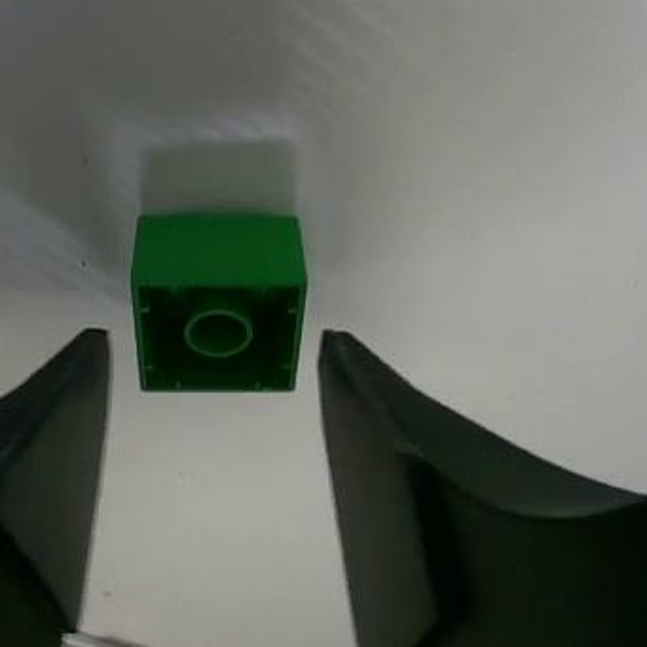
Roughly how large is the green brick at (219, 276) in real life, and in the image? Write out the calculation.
True size: about 3.5 cm
Opposite edges: (219, 215), (219, 389)
Size in the image = 389 - 215 = 174 px
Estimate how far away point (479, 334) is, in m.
0.173
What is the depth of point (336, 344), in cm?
13.2
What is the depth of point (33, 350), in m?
0.174
